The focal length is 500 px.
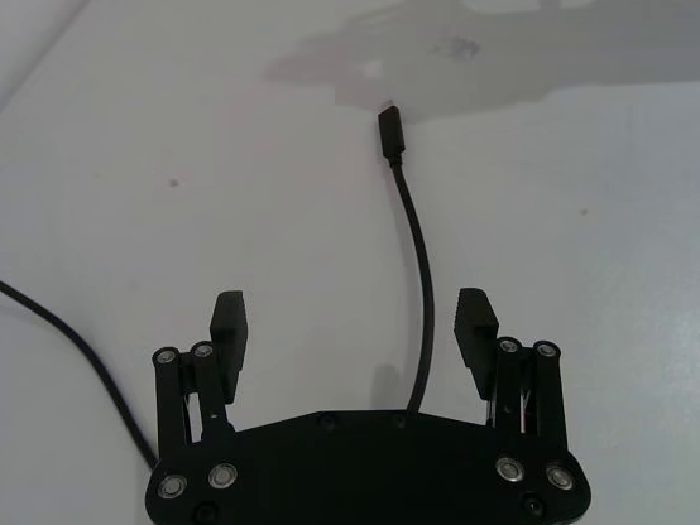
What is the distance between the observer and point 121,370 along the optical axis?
0.721 feet

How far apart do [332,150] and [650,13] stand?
21.6cm

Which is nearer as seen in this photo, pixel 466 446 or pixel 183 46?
pixel 466 446

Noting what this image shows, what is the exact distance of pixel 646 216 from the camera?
23.8cm

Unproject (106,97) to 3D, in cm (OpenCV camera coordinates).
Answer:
(-15.6, -10.6, 30.9)

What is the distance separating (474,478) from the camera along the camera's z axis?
100 mm

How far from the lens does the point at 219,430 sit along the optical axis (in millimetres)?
122

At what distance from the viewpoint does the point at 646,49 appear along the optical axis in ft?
0.946

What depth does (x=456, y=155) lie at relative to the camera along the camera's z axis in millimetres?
258

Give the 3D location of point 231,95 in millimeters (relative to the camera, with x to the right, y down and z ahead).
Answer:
(-71, -100, 293)

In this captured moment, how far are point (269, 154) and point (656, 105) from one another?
8.28 inches

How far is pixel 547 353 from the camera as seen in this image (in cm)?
14.5

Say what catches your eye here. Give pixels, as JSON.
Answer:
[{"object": "cable", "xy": [420, 259]}]

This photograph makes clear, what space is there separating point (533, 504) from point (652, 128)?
23.6 centimetres

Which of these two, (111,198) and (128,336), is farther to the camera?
(111,198)

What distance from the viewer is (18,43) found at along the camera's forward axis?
36.7 cm

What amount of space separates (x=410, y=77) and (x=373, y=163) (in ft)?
0.212

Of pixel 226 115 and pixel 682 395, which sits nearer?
pixel 682 395
